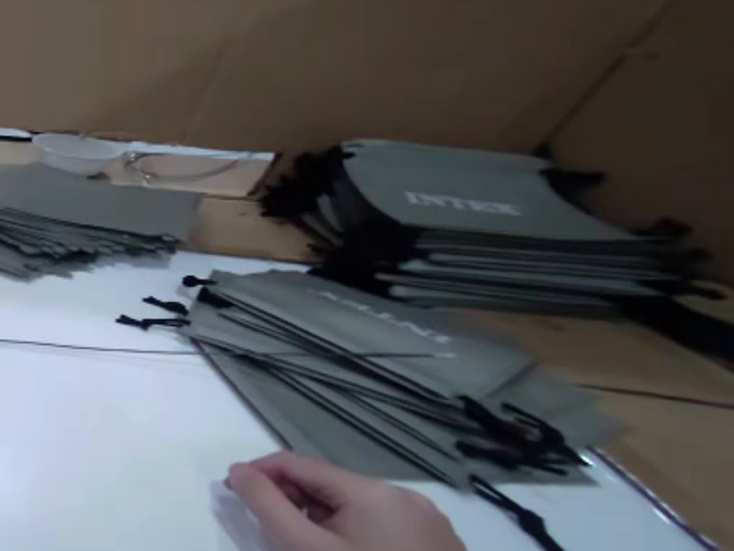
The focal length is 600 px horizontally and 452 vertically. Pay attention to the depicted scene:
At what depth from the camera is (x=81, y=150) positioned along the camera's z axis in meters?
0.787

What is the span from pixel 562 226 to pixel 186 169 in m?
0.361

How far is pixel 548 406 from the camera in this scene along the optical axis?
0.622m

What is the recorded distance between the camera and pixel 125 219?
60.5 cm

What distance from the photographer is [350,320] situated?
589 mm

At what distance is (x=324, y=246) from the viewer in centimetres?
74.9

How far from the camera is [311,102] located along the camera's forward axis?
0.808 m

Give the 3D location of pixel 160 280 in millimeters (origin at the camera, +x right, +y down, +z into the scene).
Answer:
(-130, 13, 600)

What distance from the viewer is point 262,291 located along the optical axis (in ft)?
1.945

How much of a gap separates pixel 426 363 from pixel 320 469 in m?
0.195

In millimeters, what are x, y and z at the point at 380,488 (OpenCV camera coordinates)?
(9, 125, 361)

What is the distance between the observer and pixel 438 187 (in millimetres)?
807

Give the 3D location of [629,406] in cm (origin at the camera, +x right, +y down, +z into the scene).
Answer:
(14.9, 11.5, 66.6)

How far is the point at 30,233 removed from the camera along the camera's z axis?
0.547 metres
